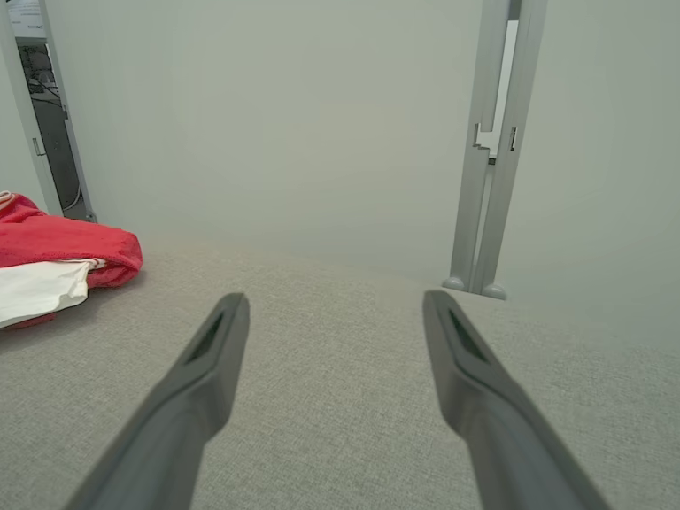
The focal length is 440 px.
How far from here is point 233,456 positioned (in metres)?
0.26

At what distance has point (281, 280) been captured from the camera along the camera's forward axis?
1.590 ft

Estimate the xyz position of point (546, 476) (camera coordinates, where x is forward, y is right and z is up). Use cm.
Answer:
(6.4, 3.0, -3.3)

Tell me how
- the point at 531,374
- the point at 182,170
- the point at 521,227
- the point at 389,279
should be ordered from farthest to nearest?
the point at 182,170 → the point at 521,227 → the point at 389,279 → the point at 531,374

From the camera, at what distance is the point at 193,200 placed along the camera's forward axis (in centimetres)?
100.8

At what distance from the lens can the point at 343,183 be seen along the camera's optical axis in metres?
0.82

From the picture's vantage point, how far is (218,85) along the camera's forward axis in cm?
87.0

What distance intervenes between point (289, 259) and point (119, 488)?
0.49 meters

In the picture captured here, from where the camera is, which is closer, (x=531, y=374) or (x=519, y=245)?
(x=531, y=374)

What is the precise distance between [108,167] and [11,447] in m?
0.98

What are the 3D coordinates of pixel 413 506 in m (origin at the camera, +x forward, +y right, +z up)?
(0.232, 0.040, -0.136)

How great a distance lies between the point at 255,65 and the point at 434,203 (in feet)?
1.37

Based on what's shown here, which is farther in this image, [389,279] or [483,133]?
[483,133]

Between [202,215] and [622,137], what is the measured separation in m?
0.81

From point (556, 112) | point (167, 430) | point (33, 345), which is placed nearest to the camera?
point (167, 430)

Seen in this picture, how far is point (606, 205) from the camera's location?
2.132 ft

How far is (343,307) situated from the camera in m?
0.43

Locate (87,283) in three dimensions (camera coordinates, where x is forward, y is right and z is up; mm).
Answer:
(421, -251, -29)

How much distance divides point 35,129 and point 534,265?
983 mm

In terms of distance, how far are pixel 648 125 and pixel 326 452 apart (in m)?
0.61

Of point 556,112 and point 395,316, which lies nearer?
point 395,316

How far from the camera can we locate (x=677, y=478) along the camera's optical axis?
251mm

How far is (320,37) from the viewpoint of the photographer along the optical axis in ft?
2.46
